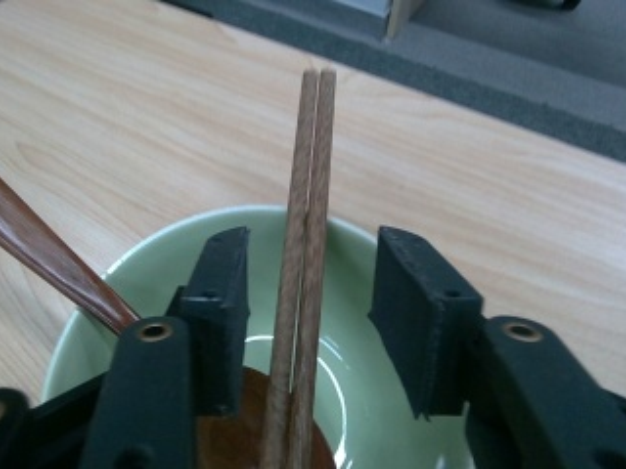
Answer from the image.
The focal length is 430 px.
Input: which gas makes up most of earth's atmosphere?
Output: nitrogen
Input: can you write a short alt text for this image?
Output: a robot gripper reaching around a pair of wooden chopsticks resting in a pale green bowl on a light wood table.
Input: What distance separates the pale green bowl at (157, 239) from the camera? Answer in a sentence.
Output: The depth is 5.6 inches.
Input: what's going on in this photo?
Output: a black two-jawed gripper is open around two brown chopsticks in a green bowl, which also holds a dark wooden utensil, on a table with a light wood grain.
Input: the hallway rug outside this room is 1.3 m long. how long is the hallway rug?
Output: the hallway rug is 1.3 m long.
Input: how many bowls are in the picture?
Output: just one
